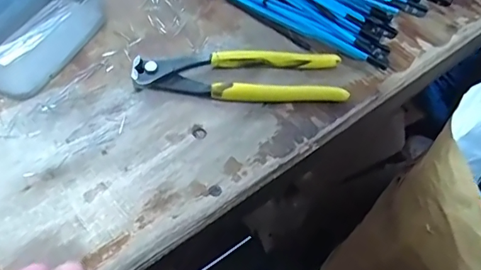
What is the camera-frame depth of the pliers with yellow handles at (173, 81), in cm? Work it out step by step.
Edge pixels: (135, 88), (343, 88)
Physical size parallel to the image plane: about 16.5 cm
Apparent size = 343 - 135 = 208 px
Focal length: about 470 px
Depth = focal length * physical size / apparent size = 470 * 16.5 / 208 = 37.3 cm
